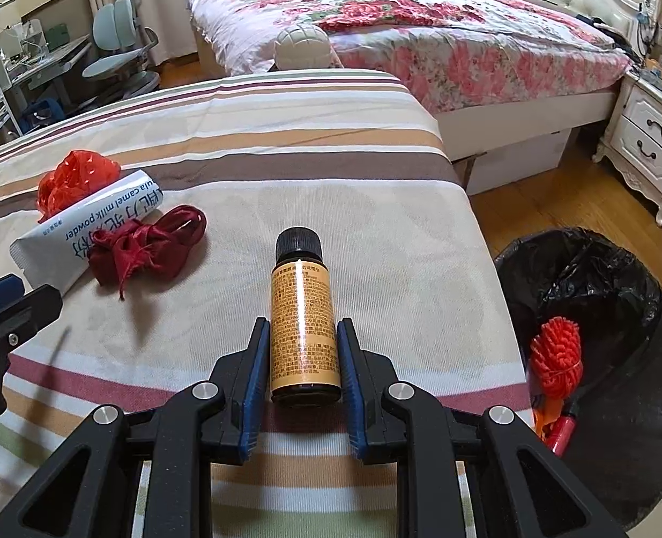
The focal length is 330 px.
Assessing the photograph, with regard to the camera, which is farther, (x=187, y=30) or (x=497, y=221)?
(x=187, y=30)

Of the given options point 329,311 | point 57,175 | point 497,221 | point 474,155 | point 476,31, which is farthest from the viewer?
point 497,221

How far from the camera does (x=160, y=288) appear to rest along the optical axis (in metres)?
0.14

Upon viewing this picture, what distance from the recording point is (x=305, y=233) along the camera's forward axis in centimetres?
13.7

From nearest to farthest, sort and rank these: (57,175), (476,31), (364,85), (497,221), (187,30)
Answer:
(57,175), (364,85), (476,31), (497,221), (187,30)

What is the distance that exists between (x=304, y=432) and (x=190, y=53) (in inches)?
114.40

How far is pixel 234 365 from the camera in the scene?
0.09 metres

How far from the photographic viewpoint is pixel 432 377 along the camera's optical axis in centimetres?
11.9

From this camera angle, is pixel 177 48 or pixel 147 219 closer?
pixel 147 219

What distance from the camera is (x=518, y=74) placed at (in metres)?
0.67

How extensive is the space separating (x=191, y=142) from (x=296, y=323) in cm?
18.0

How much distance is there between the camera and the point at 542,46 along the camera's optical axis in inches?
25.14

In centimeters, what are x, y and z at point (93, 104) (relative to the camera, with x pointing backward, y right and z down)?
(-172.4, -172.6, -118.7)

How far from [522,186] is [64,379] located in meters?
1.40

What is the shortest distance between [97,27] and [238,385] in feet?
8.66

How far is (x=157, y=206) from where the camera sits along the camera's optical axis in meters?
0.17

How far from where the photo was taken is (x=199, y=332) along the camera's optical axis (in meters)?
0.13

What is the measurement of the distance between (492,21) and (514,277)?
78.0 cm

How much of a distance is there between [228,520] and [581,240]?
33.1 cm

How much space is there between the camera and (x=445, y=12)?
57.9 cm

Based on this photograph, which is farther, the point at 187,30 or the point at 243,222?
the point at 187,30

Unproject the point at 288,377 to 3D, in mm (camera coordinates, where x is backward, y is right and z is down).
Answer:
(-97, -13, 33)

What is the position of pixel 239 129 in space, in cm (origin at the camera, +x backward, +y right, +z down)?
(-22.5, -6.7, -10.4)
